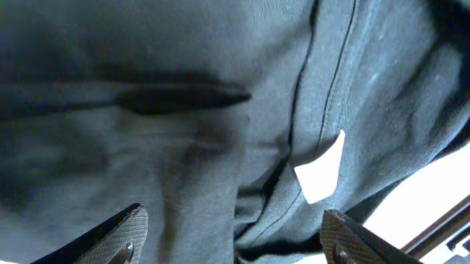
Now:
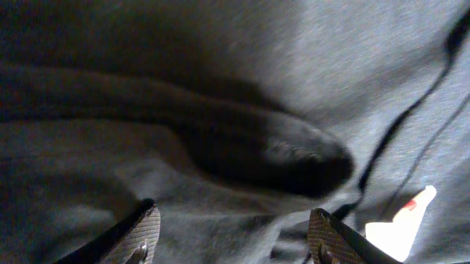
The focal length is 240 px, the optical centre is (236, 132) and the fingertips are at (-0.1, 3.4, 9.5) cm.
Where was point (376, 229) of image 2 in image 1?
[303, 171]
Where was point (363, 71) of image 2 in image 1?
[253, 50]
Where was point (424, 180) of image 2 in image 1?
[335, 126]
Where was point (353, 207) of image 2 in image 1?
[287, 158]
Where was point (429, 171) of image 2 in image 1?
[335, 119]
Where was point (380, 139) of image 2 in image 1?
[291, 100]
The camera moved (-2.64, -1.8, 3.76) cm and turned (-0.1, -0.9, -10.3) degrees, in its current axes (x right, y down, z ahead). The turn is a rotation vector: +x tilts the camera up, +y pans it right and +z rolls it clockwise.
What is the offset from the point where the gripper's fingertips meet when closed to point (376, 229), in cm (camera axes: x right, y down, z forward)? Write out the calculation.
Same point in image 1: (303, 171)
Lens distortion: small
With the camera's turn undone = (303, 171) rotated by (0.1, 0.9, 10.3) degrees = (299, 182)
Disparity in x = 299 - 376 = -77 px
Pixels from centre = 299 - 236 = 63 px
Depth = (focal length · move right - pixels from centre · move ahead) / disparity = (240 · (-2.64) - 63 · 3.76) / (-77) = (-633.6 - 236.88) / (-77) = -870.48 / (-77) = 11.3 cm
Right of the camera ≈ 6.7 cm
Down from the camera ≈ 4.7 cm
From the fingertips = (right, down, depth) - fingertips = (6.7, 4.7, 11.3) - (-0.1, 3.4, 9.5) = (6.8, 1.3, 1.8) cm
Between the fingers? no
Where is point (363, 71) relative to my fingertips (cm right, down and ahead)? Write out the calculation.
Same point in image 1: (253, 50)
Lens distortion: small
With the camera's turn undone = (253, 50) rotated by (0.1, 0.9, 10.3) degrees = (271, 54)
Disparity in x = 271 - 363 = -92 px
Pixels from centre = 271 - 236 = 35 px
Depth = (focal length · move right - pixels from centre · move ahead) / disparity = (240 · (-2.64) - 35 · 3.76) / (-92) = (-633.6 - 131.6) / (-92) = -765.2 / (-92) = 8.3 cm
Right of the camera = (x - centre x) · depth / focal length = (363 - 236) · 8.3 / 240 = 4.4 cm
Down from the camera = (y - centre y) · depth / focal length = (71 - 132) · 8.3 / 240 = -2.1 cm
From the fingertips = (right, down, depth) - fingertips = (4.4, -2.1, 8.3) - (-0.1, 3.4, 9.5) = (4.5, -5.5, -1.2) cm
Between the fingers? no
